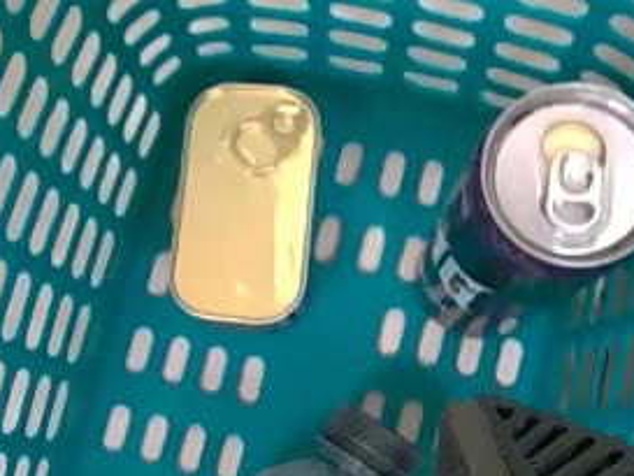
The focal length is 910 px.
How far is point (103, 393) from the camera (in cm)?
42.1
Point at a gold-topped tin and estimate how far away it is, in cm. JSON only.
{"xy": [240, 258], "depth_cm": 37.0}
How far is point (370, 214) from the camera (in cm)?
41.8
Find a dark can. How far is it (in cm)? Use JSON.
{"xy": [565, 189], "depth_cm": 26.0}
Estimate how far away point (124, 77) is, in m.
0.370
